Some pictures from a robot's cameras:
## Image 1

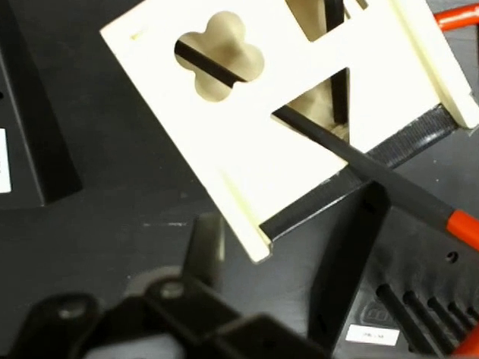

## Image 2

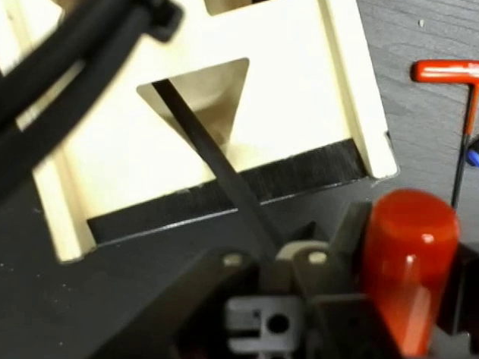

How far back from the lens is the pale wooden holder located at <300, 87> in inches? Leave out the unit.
8.5
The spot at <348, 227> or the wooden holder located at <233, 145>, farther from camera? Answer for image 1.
spot at <348, 227>
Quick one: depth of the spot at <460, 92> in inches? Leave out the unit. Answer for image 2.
13.3
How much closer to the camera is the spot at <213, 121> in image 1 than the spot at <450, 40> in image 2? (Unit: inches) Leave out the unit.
2.2
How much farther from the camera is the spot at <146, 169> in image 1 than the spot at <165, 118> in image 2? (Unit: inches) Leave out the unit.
7.6
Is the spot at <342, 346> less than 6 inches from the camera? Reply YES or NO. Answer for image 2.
YES
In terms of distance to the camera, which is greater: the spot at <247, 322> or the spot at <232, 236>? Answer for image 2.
spot at <232, 236>
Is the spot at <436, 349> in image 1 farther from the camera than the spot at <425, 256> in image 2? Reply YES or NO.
YES
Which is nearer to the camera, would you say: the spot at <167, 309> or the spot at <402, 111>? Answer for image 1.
spot at <167, 309>
